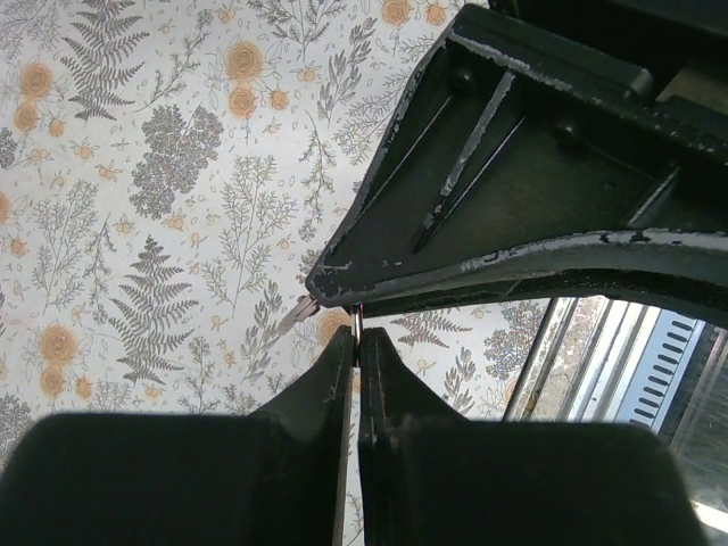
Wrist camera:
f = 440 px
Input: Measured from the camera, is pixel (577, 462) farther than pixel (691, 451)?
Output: no
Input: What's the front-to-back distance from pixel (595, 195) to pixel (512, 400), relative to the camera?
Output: 32.8 centimetres
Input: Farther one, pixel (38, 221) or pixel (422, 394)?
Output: pixel (38, 221)
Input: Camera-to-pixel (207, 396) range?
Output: 46.0 centimetres
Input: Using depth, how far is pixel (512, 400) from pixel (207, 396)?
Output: 30.9 centimetres
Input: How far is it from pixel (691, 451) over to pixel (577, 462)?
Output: 49.2 centimetres
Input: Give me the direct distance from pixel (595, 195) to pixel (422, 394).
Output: 5.7 centimetres
